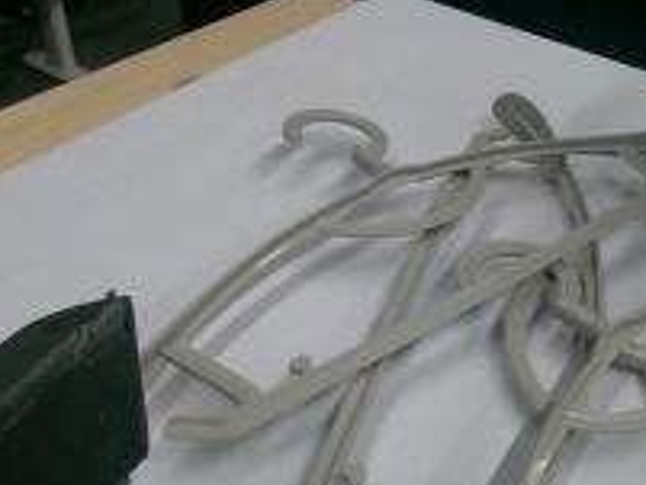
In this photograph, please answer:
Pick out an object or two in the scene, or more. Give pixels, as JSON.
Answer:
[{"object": "hangers", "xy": [544, 309]}]

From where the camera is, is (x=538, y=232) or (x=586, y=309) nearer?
(x=586, y=309)

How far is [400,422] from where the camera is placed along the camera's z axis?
0.986ft

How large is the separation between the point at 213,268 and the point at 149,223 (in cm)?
5.5

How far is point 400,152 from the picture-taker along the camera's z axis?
0.476m

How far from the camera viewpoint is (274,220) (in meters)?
0.413

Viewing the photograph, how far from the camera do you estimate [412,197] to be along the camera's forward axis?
0.437 m

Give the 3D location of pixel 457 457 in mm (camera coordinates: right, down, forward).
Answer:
(57, 91, 286)

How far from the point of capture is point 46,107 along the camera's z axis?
21.05 inches

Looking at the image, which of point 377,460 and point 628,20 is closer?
point 377,460

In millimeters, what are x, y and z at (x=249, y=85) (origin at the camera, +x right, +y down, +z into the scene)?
(-53, -118, 540)

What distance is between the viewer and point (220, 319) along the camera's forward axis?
13.78 inches

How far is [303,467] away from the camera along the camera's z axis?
284mm

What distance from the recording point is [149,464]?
286 mm

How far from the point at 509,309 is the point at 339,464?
119 millimetres

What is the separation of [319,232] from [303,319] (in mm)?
70

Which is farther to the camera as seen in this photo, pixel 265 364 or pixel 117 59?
pixel 117 59

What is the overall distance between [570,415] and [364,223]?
0.167 meters
